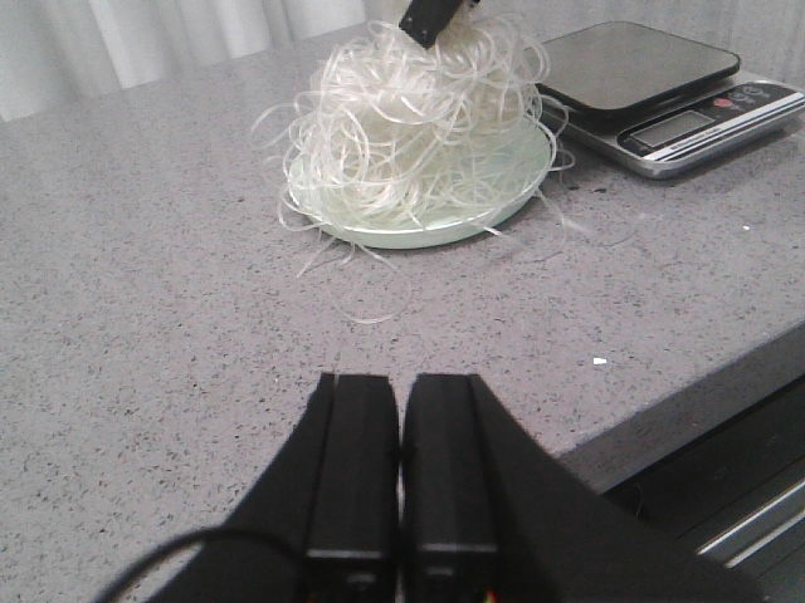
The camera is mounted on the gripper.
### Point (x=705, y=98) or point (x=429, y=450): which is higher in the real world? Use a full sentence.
The one that's higher is point (x=429, y=450).

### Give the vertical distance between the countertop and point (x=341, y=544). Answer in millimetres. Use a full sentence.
Point (x=341, y=544) is 157 mm above the countertop.

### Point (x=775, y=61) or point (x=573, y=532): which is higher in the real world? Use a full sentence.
The one that's higher is point (x=573, y=532).

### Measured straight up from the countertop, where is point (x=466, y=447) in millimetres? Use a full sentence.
Relative to the countertop, the height of point (x=466, y=447) is 148 mm.

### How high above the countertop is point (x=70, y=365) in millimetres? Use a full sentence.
Point (x=70, y=365) is 0 mm above the countertop.

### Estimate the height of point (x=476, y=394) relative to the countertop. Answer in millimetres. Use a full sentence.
Relative to the countertop, the height of point (x=476, y=394) is 144 mm.

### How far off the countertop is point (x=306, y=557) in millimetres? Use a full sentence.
Point (x=306, y=557) is 158 mm above the countertop.

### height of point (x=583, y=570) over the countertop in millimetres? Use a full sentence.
Point (x=583, y=570) is 164 mm above the countertop.

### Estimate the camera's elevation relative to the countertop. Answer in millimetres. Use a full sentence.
The camera is 225 mm above the countertop.

